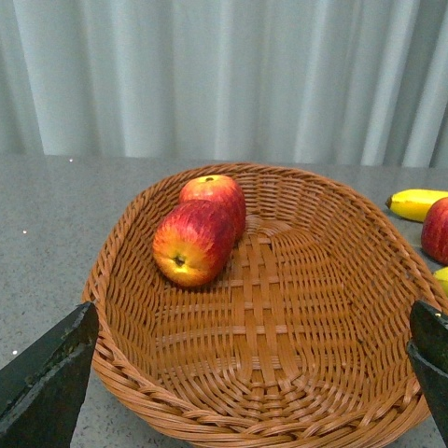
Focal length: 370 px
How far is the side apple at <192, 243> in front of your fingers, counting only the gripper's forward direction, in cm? 17.2
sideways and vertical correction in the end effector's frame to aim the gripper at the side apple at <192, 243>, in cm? 2.6 to the left, 8.7 down
